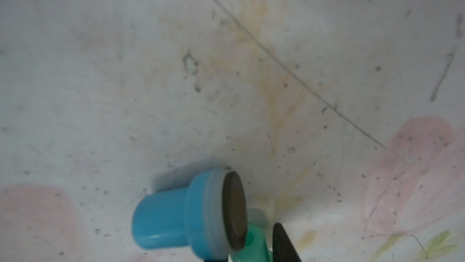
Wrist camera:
As viewed by the camera, the gripper fingers sit, relative to the blue stamp at pixel (187, 219), on the right.
best vertical move in the frame to get away from the blue stamp at pixel (187, 219): down
